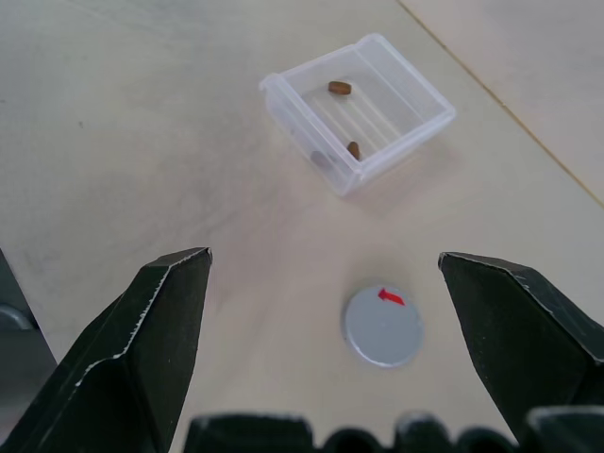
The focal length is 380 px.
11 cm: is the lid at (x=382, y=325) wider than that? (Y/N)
N

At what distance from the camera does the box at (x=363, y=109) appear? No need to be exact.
I'd say 31 cm.

